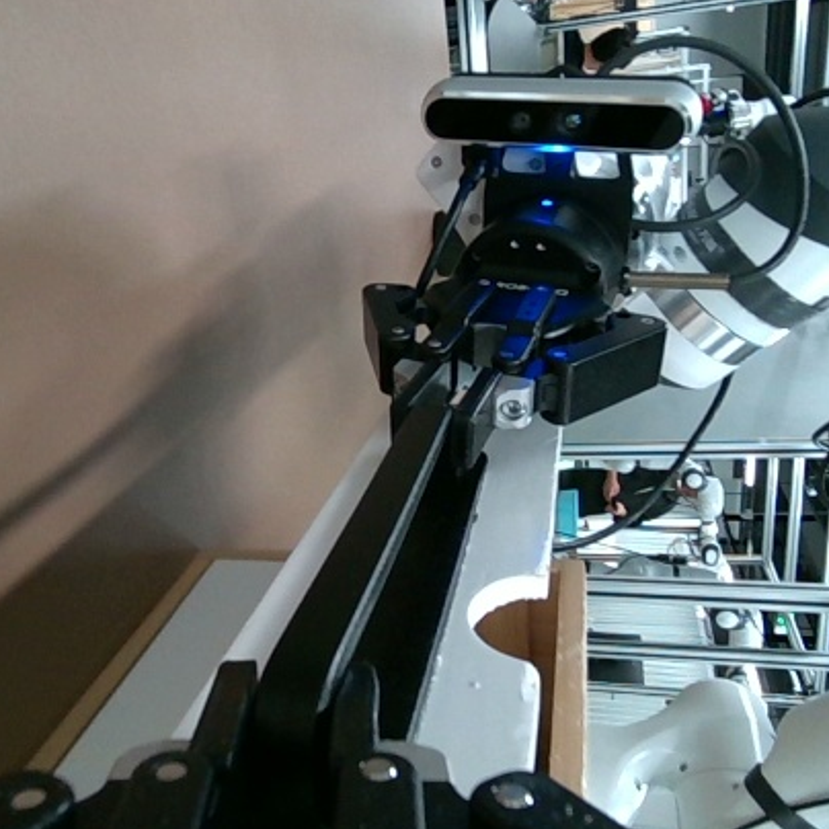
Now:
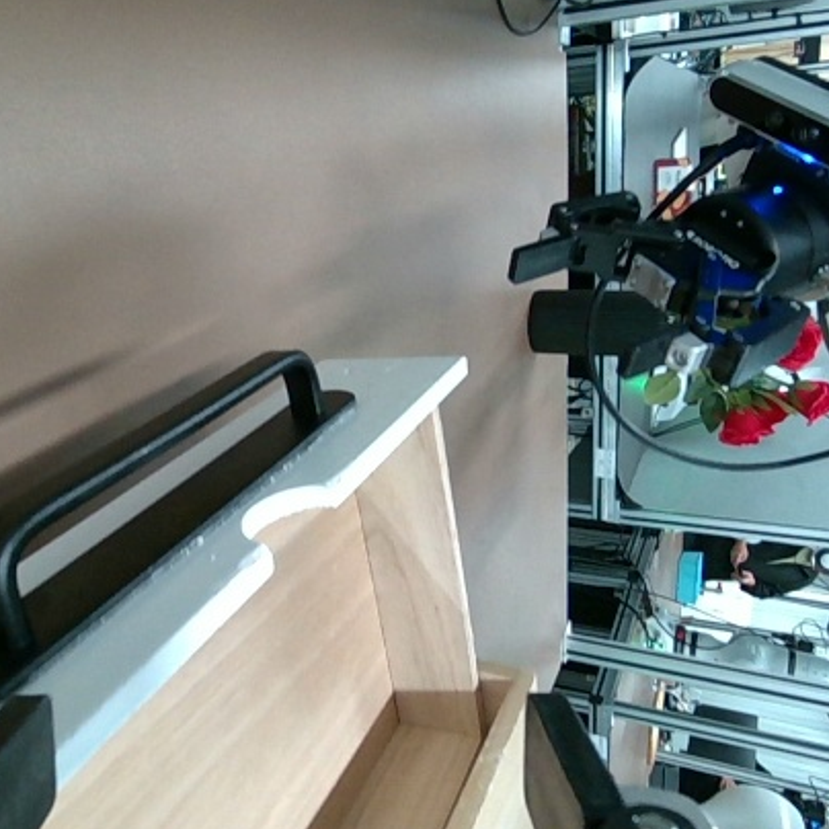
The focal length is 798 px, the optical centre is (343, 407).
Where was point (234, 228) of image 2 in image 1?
[155, 71]
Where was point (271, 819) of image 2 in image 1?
hidden
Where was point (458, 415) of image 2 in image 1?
hidden
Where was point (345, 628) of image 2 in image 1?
hidden
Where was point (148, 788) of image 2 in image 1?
hidden
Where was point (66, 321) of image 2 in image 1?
out of view
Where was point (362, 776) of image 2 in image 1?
hidden
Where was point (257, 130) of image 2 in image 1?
out of view
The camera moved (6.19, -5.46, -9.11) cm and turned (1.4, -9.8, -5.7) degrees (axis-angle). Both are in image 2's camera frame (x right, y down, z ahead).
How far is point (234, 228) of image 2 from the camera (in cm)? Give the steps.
Match in image 1: (155, 71)
Lens distortion: small
Without the rotation = (155, 71) rotated by (-1.4, 9.8, 5.7) degrees = (328, 91)
Disparity in y = 91 − 228 = -137 px
Pixels from centre = 91 − 407 = -316 px
Depth = (focal length × move down − pixels from centre × move ahead) / disparity = (798 × (-5.46) − (-316) × (-9.11)) / (-137) = (-4357.08 − 2878.76) / (-137) = -7235.84 / (-137) = 52.8 cm
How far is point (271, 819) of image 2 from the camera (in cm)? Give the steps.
Match in image 1: hidden, so can't triangulate
Depth by eye ≈ 37.0 cm
